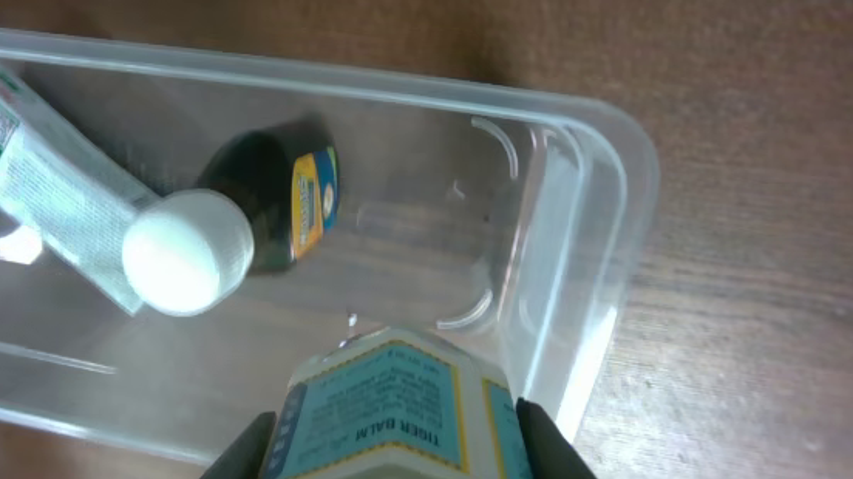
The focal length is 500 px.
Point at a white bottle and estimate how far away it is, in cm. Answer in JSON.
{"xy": [396, 458], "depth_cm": 6.6}
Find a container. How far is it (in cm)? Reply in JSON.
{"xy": [479, 249], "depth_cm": 23.4}
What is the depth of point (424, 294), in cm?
24.7
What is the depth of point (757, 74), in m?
0.191
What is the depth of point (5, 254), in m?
0.281
